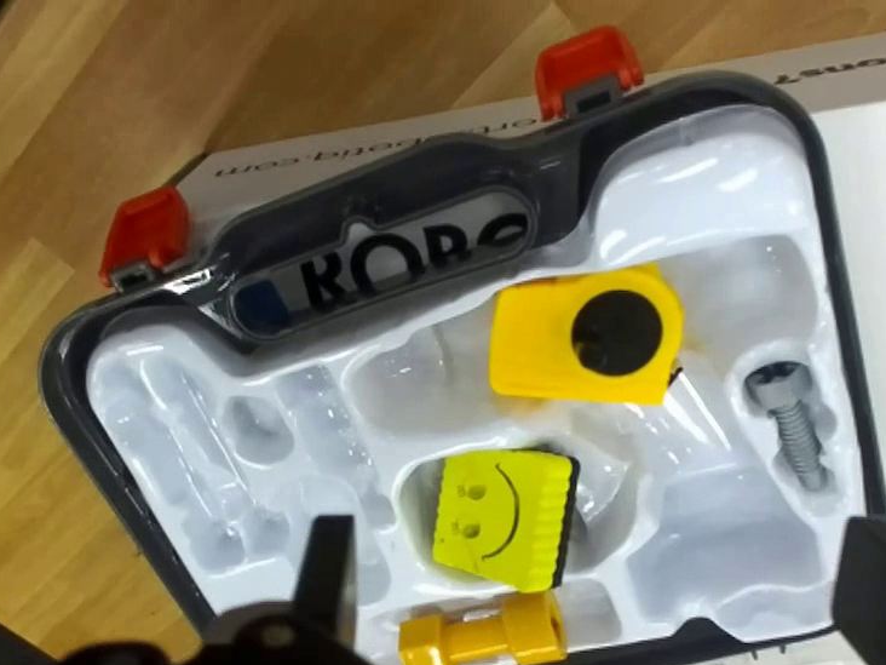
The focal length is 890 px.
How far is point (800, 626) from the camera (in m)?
0.359
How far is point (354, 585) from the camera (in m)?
0.139
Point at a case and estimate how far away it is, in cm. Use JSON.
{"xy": [265, 385], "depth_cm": 31.4}
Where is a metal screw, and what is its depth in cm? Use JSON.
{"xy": [781, 379], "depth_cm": 29.5}
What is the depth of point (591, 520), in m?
0.349
